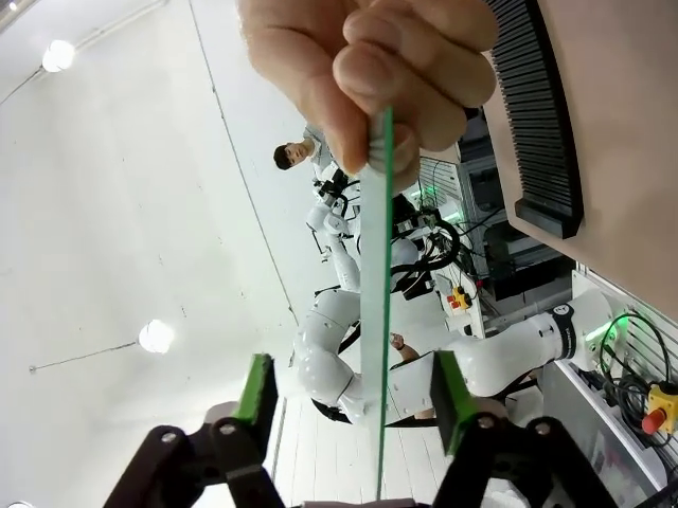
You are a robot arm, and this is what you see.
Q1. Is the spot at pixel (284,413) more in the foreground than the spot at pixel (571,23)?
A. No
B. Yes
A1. A

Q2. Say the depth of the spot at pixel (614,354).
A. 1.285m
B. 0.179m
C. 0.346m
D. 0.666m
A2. D

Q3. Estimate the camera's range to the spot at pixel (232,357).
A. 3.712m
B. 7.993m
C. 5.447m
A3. C

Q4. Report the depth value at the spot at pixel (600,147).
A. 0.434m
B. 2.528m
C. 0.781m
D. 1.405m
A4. A

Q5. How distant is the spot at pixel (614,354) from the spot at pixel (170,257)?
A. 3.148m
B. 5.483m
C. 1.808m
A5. B

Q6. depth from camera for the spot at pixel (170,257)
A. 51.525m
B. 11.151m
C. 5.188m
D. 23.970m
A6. C

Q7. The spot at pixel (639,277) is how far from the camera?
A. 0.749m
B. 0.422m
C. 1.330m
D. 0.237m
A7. B

